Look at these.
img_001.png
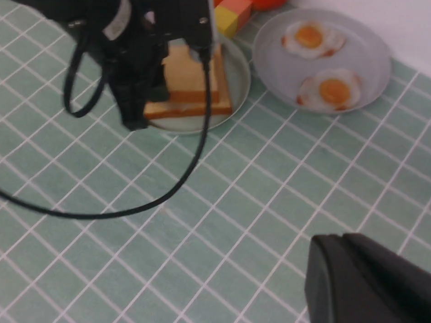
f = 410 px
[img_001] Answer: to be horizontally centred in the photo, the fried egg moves left.
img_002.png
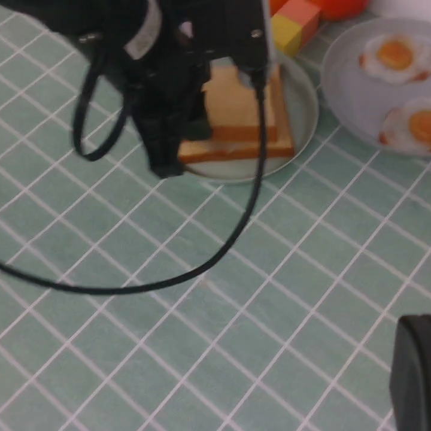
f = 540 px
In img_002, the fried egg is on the right.
